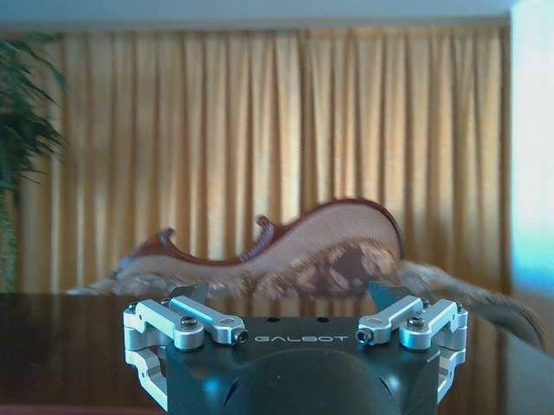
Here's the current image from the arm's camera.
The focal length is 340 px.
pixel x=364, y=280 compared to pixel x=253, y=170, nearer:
pixel x=364, y=280
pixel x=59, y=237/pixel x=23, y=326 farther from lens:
pixel x=59, y=237
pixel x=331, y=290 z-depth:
1.7 metres
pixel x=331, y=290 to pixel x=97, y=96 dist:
2.2 metres
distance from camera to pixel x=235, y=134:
2.5 metres
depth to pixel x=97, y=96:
2.6 metres
